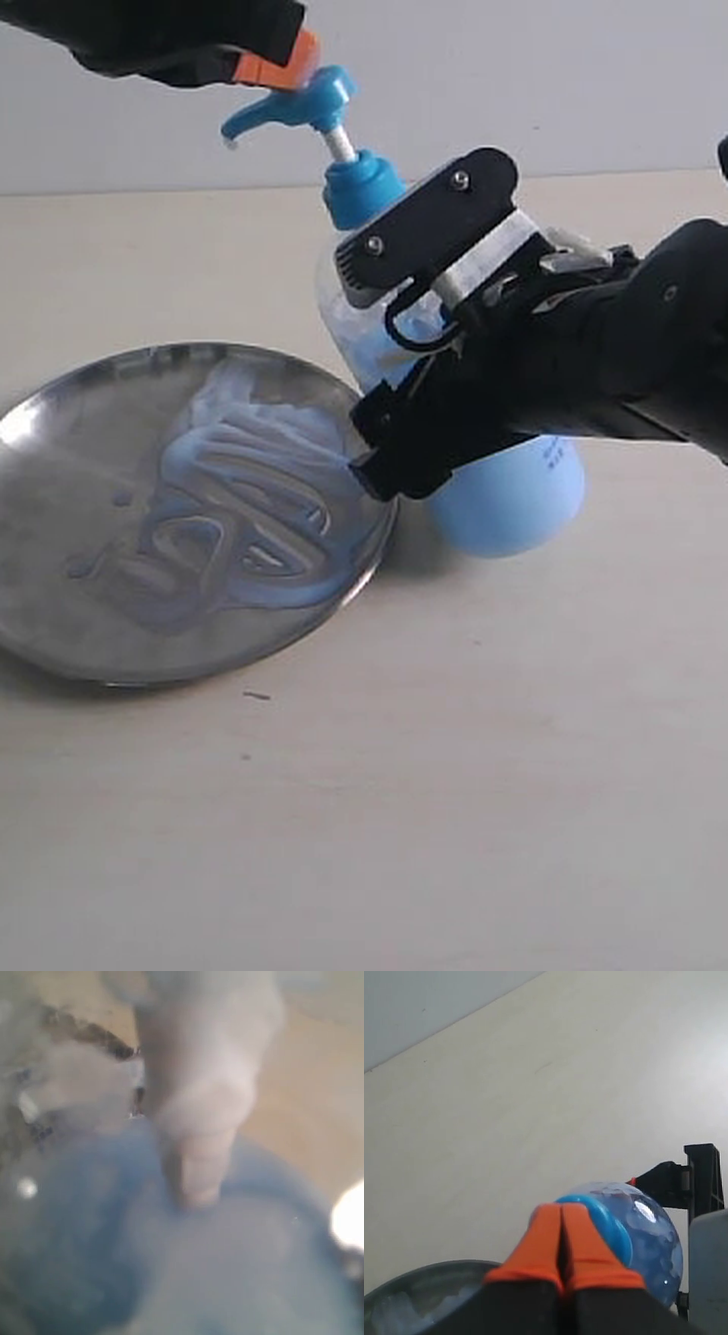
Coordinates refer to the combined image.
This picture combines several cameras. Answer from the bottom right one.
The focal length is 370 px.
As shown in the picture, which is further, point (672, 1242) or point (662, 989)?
point (662, 989)

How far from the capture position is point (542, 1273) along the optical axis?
7.9 centimetres

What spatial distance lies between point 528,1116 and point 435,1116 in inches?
4.18

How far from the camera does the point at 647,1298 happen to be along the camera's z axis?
0.07 m

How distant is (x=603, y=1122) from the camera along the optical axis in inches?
17.82

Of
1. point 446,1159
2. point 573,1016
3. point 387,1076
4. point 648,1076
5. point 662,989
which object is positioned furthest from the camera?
point 662,989

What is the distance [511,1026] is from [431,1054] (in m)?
0.12

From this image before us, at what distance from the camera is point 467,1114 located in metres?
0.44

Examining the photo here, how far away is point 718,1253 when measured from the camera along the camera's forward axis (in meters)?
0.14

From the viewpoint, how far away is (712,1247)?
5.55 inches

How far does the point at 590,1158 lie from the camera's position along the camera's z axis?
1.396 feet

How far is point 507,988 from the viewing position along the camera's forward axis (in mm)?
572

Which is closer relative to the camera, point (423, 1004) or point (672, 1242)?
point (672, 1242)

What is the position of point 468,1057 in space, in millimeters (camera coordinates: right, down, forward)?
(-101, -124, 485)

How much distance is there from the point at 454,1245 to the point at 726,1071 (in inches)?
16.64

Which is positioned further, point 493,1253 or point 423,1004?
point 423,1004

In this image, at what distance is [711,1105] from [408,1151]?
376 mm

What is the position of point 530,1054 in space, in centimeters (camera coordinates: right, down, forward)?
(-2.1, -13.3, 49.8)

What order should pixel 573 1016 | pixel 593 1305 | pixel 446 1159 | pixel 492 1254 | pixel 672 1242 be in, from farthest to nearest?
1. pixel 573 1016
2. pixel 446 1159
3. pixel 492 1254
4. pixel 672 1242
5. pixel 593 1305

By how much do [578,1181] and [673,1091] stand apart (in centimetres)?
19.0

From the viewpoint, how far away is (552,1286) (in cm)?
7.6

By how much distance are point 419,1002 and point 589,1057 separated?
227mm

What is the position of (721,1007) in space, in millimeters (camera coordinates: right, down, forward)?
(282, -235, 585)
